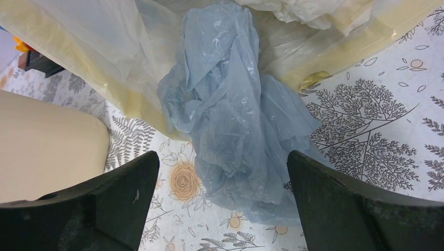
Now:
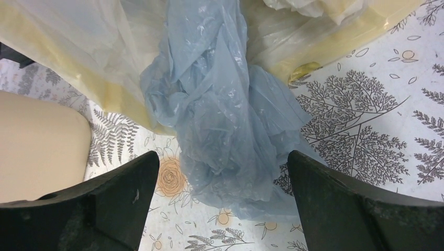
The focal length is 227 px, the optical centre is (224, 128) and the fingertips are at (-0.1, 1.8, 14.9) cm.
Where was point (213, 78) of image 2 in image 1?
[227, 86]
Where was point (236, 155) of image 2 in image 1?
[248, 159]
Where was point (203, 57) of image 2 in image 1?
[218, 67]
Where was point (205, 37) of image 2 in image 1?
[220, 49]
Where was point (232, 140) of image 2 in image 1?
[244, 144]
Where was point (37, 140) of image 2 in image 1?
[61, 144]
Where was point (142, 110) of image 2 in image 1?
[159, 117]
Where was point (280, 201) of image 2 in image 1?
[291, 204]
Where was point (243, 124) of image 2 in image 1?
[255, 129]
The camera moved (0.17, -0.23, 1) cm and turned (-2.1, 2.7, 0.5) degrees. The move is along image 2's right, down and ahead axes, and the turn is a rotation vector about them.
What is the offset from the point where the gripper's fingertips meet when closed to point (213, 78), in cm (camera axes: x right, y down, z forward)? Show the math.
Same point in image 1: (227, 86)
Lens distortion: small
Corrected for the turn = (227, 86) rotated by (2.1, -2.7, -0.5) degrees = (216, 77)
Parallax in x = 216 − 213 = 3 px, too small to triangulate
Estimated depth ≈ 15.3 cm
Right of the camera = (x − centre x) × depth ÷ focal length = (213 − 224) × 15.3 ÷ 227 = -0.7 cm
Down from the camera = (y − centre y) × depth ÷ focal length = (78 − 128) × 15.3 ÷ 227 = -3.4 cm
Offset = (right, down, depth) − fingertips = (-0.7, -3.4, 15.3) − (-0.1, 1.8, 14.9) = (-0.6, -5.2, 0.4) cm
Would the fingertips close on that exact spot? no
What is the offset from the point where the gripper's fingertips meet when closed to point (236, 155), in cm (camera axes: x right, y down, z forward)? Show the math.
Same point in image 1: (248, 159)
Lens distortion: small
Corrected for the turn = (248, 159) rotated by (2.1, -2.7, -0.5) degrees = (237, 150)
Parallax in y = 150 − 155 = -5 px, too small to triangulate
Estimated depth ≈ 14.3 cm
Right of the camera = (x − centre x) × depth ÷ focal length = (236 − 224) × 14.3 ÷ 227 = 0.8 cm
Down from the camera = (y − centre y) × depth ÷ focal length = (155 − 128) × 14.3 ÷ 227 = 1.7 cm
Offset = (right, down, depth) − fingertips = (0.8, 1.7, 14.3) − (-0.1, 1.8, 14.9) = (0.9, -0.1, -0.6) cm
Would the fingertips close on that exact spot? yes
